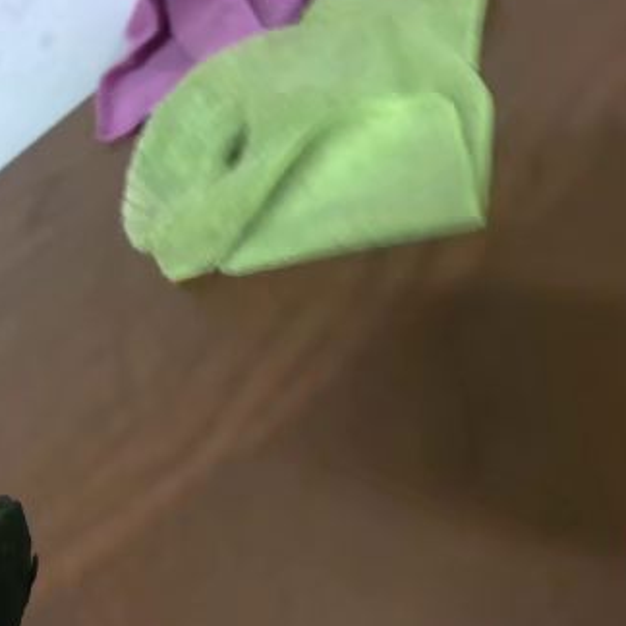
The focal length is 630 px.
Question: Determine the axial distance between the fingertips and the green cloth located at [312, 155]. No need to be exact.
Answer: About 9 in.

